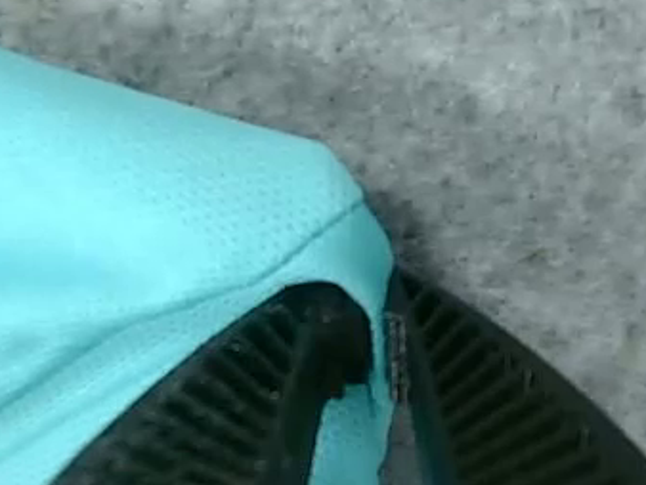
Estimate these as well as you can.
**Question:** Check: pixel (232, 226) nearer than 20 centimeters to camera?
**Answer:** Yes.

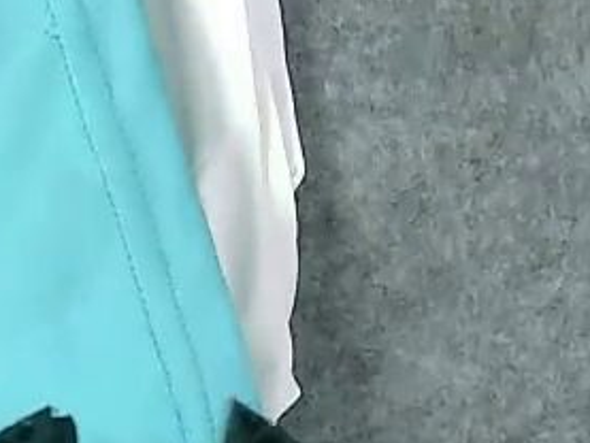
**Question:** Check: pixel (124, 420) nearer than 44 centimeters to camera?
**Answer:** Yes.

